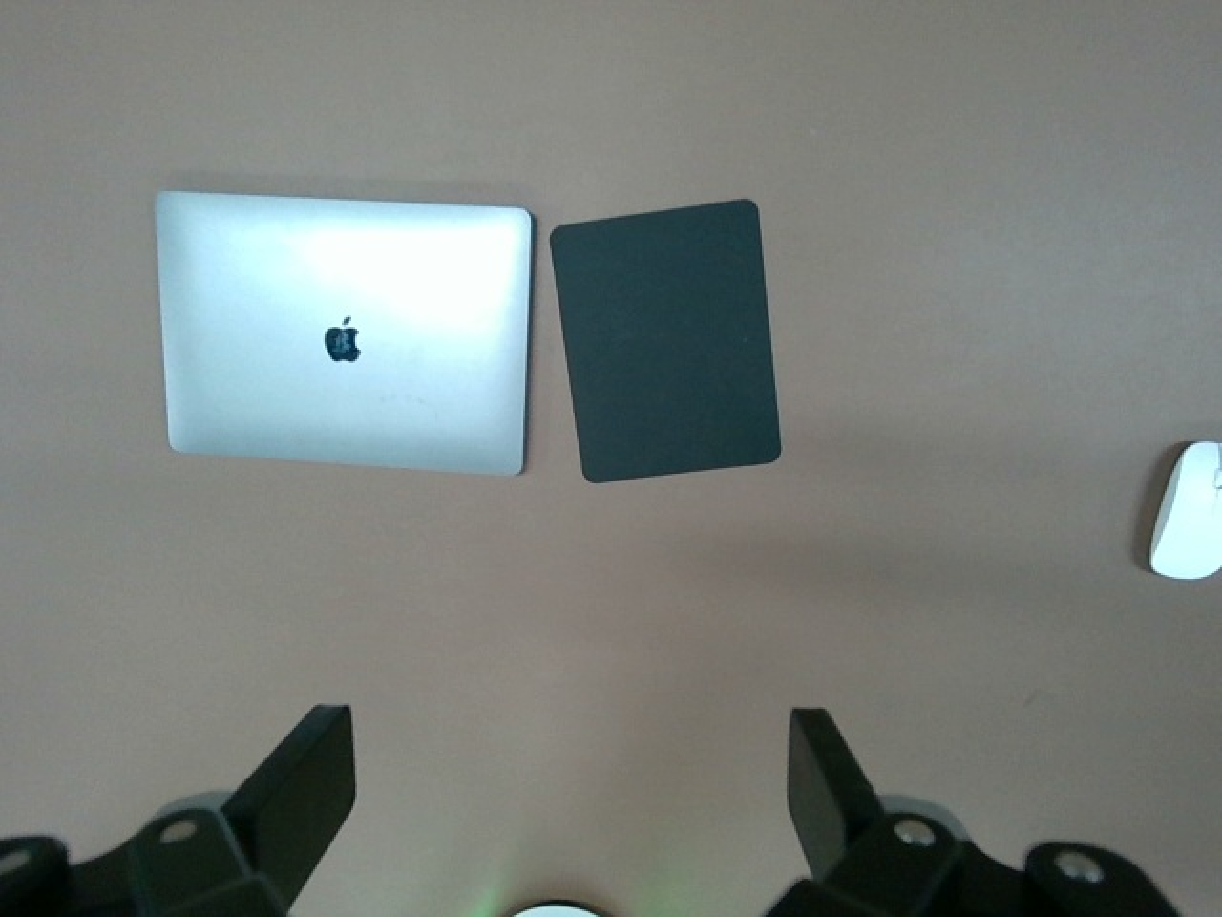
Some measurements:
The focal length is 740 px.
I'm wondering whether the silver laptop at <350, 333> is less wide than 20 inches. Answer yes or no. yes
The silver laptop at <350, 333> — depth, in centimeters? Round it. about 60 centimeters
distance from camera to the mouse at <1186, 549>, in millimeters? about 588 millimeters
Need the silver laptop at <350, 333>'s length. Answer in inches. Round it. about 12 inches
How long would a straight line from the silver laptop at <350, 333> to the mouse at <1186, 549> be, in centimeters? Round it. about 70 centimeters
